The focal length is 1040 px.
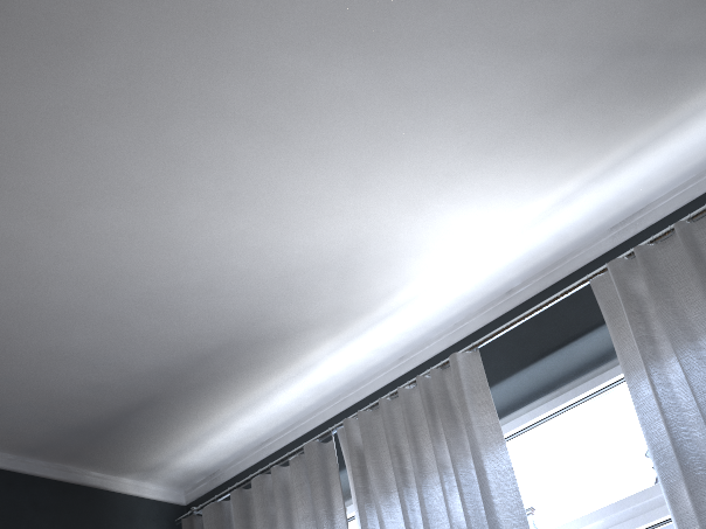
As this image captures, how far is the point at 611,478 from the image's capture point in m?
3.36

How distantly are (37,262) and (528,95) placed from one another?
1.48 m

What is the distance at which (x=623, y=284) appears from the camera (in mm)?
3034

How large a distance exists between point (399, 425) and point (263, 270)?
2.47ft

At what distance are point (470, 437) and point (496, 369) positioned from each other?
0.37 m

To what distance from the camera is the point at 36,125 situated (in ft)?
8.41

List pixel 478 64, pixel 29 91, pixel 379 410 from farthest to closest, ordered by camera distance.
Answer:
pixel 379 410, pixel 478 64, pixel 29 91

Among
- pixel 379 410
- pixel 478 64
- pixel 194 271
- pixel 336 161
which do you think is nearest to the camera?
pixel 478 64

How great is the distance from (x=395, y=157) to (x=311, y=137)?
0.87 feet

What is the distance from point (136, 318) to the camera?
3355mm

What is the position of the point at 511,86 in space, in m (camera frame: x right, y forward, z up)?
(0.41, 2.75, 0.46)

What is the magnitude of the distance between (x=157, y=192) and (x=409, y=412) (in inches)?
47.4

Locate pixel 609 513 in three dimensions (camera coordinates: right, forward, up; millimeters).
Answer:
(801, 3300, -781)

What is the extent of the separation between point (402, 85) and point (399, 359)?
56.6 inches

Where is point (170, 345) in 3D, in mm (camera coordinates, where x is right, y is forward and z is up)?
(-629, 3526, -277)

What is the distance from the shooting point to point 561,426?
3.56m

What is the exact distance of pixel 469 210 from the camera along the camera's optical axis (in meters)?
3.17

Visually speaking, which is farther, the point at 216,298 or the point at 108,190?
the point at 216,298

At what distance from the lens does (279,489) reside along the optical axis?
387cm

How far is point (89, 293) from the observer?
3197 millimetres

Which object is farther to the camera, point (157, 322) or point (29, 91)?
point (157, 322)

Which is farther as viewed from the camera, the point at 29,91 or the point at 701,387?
the point at 701,387

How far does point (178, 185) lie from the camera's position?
2.84 m
